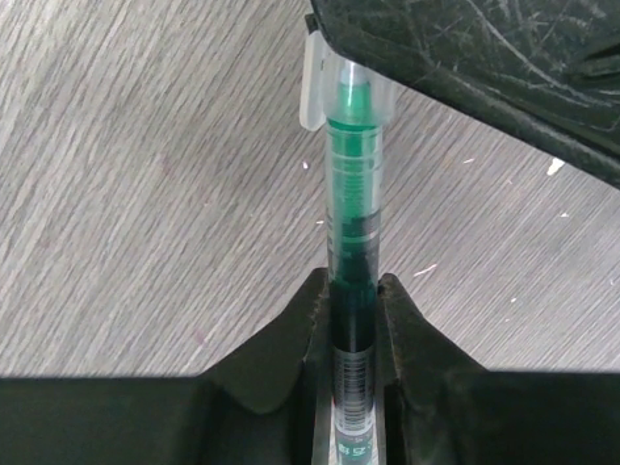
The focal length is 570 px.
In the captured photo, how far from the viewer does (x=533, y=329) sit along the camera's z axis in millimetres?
258

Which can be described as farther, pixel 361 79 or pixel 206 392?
pixel 361 79

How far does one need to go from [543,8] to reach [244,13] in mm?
104

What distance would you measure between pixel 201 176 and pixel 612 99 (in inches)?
5.18

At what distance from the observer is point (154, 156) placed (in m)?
0.174

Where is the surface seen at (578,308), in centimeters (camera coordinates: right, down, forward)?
(12.6, 3.6, 25.7)

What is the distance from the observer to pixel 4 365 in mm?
206

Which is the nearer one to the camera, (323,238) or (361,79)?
(361,79)

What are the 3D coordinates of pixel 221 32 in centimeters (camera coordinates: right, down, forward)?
(-2.4, -5.5, 15.7)

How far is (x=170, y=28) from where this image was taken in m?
0.154

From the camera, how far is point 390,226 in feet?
0.679

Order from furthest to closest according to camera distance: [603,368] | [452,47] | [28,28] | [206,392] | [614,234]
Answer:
[603,368], [614,234], [28,28], [452,47], [206,392]

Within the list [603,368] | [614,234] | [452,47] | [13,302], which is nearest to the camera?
[452,47]

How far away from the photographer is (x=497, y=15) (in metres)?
0.070

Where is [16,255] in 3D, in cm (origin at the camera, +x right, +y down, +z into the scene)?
(-9.0, 0.7, 18.3)

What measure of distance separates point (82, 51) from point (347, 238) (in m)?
0.098

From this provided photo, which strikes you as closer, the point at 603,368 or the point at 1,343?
the point at 1,343

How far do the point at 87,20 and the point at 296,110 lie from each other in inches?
2.41

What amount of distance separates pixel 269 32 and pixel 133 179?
0.060 metres

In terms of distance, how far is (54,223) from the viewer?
0.180 m

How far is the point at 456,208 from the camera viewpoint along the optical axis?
208 millimetres

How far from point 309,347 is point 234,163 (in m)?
0.099

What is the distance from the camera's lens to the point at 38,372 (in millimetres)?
211
